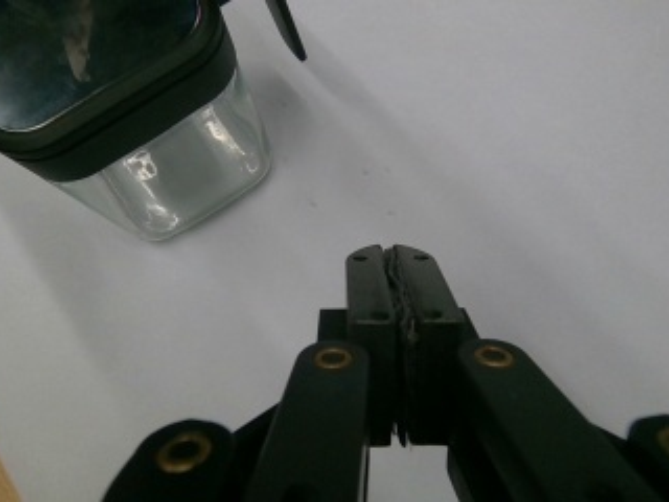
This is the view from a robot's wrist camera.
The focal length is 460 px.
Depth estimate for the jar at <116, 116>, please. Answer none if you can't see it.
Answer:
Around 12.6 centimeters
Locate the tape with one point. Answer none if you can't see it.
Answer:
none
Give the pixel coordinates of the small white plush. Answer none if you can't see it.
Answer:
none
